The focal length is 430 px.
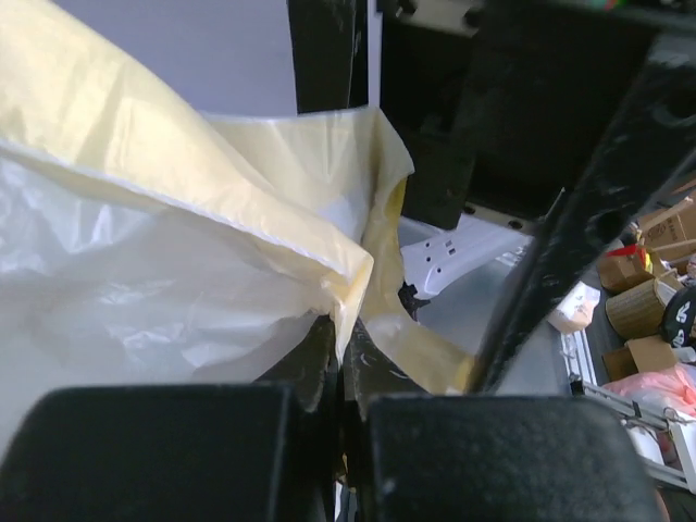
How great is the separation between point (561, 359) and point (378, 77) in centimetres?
85.0

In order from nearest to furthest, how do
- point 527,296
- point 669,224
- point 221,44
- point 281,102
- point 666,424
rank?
point 527,296 < point 221,44 < point 281,102 < point 666,424 < point 669,224

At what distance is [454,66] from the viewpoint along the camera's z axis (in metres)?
0.127

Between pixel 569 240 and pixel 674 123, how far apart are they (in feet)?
0.116

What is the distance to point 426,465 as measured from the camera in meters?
0.030

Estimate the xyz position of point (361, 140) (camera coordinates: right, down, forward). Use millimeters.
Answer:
(4, -39, 135)

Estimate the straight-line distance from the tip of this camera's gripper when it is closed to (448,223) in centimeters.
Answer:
6.6

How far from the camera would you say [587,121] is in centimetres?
11.7

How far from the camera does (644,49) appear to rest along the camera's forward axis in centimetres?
9.7

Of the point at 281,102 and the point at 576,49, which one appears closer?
the point at 576,49

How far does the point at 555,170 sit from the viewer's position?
134 mm

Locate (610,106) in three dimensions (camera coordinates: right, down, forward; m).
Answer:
(0.069, -0.042, 0.111)

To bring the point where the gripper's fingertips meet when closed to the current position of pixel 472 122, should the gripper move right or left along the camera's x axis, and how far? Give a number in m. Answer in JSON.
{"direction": "right", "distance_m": 0.041}

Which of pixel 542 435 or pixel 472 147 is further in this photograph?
pixel 472 147

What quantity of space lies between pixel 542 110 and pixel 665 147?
0.110 ft

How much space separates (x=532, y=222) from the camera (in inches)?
6.34

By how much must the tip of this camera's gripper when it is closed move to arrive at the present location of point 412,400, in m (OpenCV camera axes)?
(0.007, -0.009, -0.116)

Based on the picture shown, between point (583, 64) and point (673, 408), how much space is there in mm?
1053

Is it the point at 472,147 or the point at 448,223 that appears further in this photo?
the point at 448,223

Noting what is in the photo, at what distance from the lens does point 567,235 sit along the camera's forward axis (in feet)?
0.379

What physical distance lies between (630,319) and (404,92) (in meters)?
2.640

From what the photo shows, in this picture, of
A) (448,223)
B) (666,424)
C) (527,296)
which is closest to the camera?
(527,296)

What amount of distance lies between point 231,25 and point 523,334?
0.654 metres

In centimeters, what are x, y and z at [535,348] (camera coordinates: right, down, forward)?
(35.8, 16.1, 81.2)

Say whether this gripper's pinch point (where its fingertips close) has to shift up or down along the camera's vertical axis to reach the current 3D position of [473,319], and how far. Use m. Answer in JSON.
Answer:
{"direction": "down", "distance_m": 0.078}

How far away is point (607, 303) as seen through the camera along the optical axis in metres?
2.468

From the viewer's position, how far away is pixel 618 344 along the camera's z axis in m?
2.334
